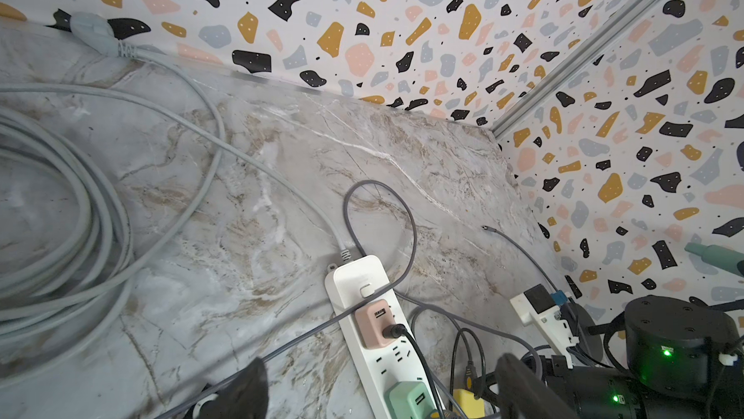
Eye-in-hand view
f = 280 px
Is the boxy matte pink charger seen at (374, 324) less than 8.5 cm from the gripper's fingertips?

No.

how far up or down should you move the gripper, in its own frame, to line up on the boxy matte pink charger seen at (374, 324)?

Down by 13.2 cm.

